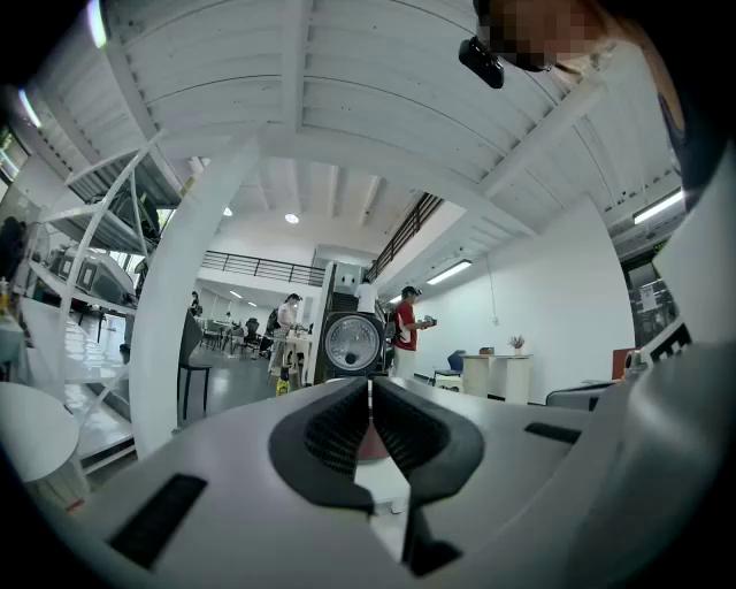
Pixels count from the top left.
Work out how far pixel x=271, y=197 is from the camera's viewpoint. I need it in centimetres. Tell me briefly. Pixel x=271, y=197 appears at a camera distance of 560.6 cm.
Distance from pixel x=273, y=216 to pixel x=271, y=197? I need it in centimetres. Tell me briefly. The Euclidean distance from pixel x=271, y=197 to pixel x=273, y=216 measures 83.7 cm.
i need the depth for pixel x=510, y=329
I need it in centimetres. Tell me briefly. Pixel x=510, y=329 lies at roughly 219.6 cm from the camera.
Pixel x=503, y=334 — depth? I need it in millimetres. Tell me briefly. From where the picture was taken, pixel x=503, y=334 is about 2303 mm away.
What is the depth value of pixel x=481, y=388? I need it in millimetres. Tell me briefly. Pixel x=481, y=388 sits 2088 mm from the camera.
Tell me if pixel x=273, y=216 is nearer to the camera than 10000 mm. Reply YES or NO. YES
